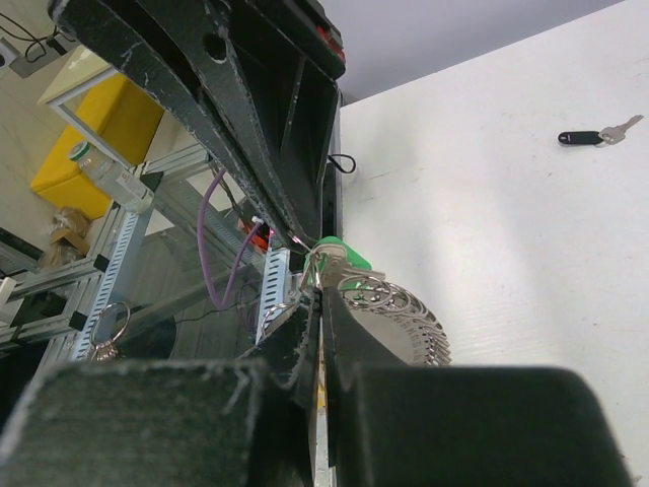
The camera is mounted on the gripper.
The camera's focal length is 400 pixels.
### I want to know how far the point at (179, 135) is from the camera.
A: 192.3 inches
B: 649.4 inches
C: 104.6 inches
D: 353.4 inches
C

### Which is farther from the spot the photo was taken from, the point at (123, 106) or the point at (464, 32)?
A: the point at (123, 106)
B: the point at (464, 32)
A

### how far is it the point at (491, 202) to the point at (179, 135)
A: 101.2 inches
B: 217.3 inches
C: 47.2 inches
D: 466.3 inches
A

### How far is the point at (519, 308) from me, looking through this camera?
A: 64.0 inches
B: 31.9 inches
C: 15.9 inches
C

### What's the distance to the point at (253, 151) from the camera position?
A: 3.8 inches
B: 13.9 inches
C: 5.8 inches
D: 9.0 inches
C

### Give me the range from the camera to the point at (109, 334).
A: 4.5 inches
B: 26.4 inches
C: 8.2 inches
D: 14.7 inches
B

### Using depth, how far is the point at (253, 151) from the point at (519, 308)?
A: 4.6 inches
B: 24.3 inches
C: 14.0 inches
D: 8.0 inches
C

